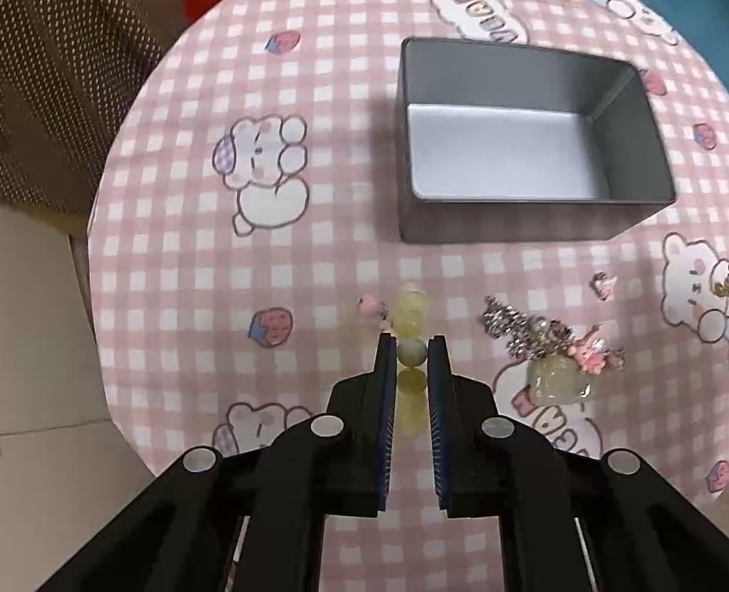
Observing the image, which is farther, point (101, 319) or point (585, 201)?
point (101, 319)

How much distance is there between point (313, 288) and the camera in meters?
0.229

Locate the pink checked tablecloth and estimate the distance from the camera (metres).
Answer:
(344,82), 0.248 metres

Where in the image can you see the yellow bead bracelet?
(411, 326)

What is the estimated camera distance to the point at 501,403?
0.217 m

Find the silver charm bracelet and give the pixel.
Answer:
[528,333]

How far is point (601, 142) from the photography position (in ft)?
0.758

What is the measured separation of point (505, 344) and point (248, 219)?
0.165 meters

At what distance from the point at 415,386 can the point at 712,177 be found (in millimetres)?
304

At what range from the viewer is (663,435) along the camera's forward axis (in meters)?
0.209

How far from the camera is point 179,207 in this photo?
0.238m

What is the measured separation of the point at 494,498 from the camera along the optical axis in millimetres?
68

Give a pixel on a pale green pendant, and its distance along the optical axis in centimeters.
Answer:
(558, 380), 21.5 centimeters

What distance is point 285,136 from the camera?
0.243 m

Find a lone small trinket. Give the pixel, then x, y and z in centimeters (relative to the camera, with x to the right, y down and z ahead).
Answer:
[603, 284], at (14.5, -0.4, 22.3)

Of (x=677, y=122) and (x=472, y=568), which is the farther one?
(x=677, y=122)

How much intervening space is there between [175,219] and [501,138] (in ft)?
0.698

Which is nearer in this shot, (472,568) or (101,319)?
(472,568)

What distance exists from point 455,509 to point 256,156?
9.03 inches

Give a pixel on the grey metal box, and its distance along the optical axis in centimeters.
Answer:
(535, 215), 18.0 centimeters

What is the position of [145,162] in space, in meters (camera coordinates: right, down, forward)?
(-0.153, -0.085, 0.243)

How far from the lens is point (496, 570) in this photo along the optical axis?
7.95 inches

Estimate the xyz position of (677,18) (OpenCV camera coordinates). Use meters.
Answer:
(0.706, -0.619, 0.571)
